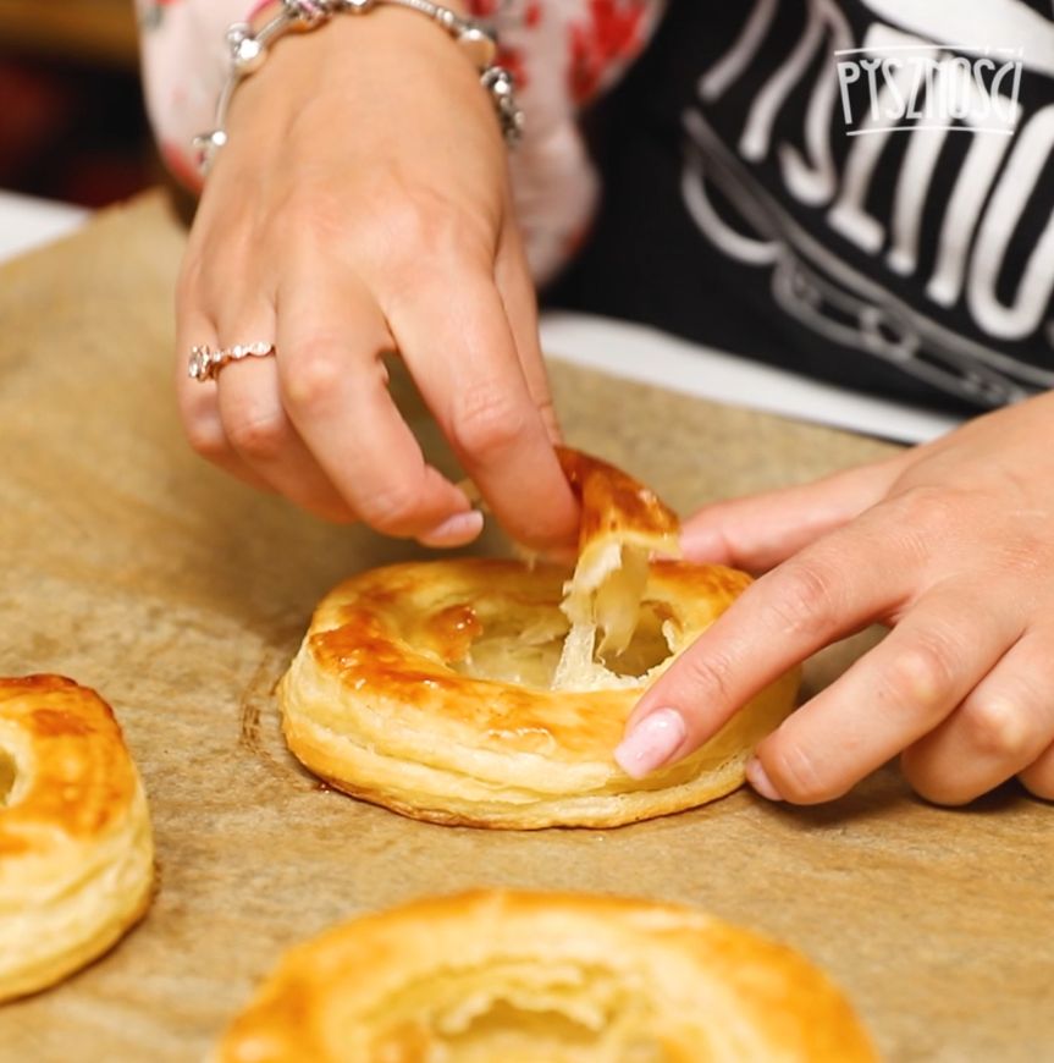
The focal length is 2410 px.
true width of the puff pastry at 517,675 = 107 mm
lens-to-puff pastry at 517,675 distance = 534 mm
